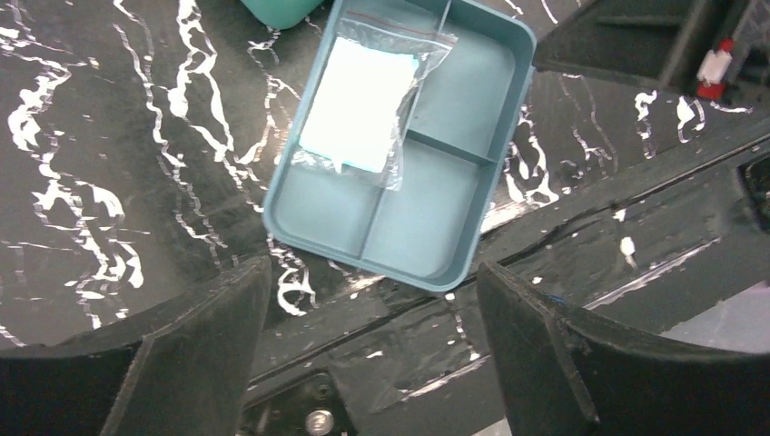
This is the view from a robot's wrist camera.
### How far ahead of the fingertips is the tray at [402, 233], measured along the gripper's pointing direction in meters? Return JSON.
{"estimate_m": 0.112}

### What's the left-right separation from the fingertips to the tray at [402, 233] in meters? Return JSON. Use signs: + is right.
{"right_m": 0.022}

